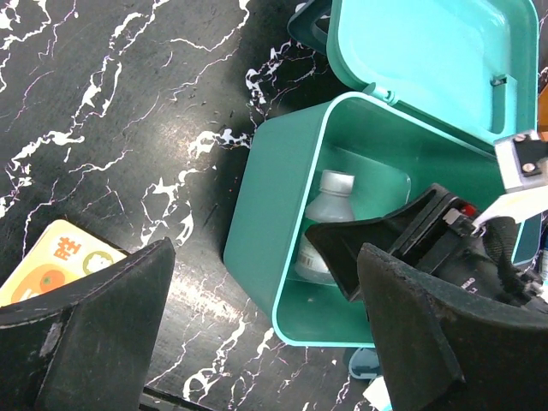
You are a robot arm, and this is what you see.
The point at (152,318) sits 4.9in from the camera.
The point at (203,340) sits 12.3in from the camera.
The point at (271,396) sits 13.8in from the camera.
The point at (67,120) sits 9.6in from the camera.
The point at (485,76) sits 11.8in from the camera.
The point at (378,193) sits 14.5in from the camera.
Along the camera's viewing axis, the point at (114,375) is 3.7in out.
